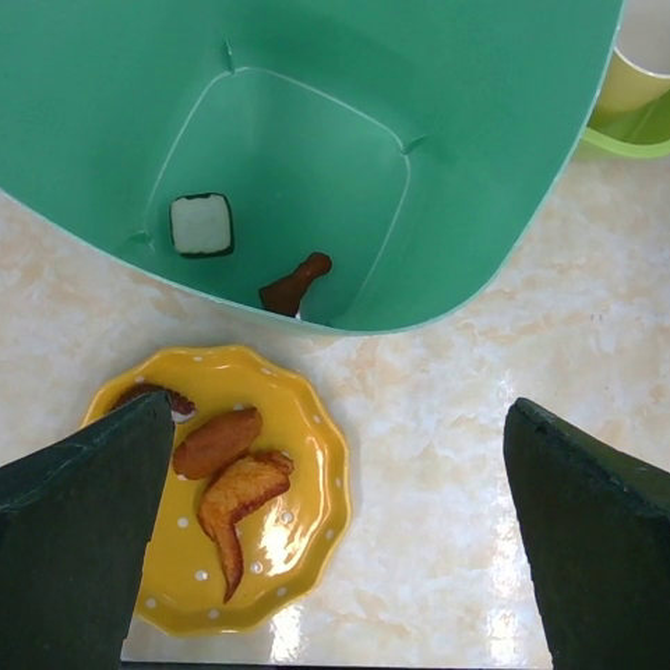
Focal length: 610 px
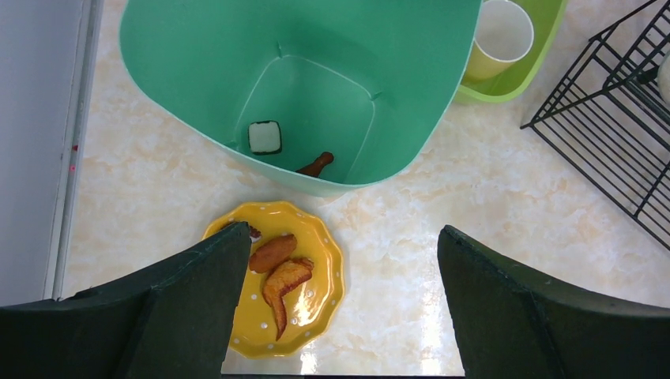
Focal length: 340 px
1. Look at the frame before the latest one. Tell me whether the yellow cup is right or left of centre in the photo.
Right
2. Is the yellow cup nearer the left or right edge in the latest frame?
Right
